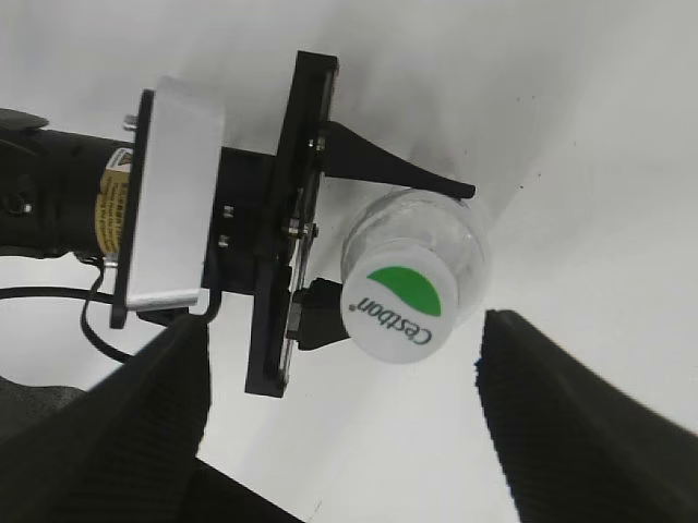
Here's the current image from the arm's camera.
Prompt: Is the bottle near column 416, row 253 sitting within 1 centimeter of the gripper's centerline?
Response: Nope

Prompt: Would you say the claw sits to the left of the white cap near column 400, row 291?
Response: Yep

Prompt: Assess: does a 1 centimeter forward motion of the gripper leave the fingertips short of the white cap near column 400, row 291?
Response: Yep

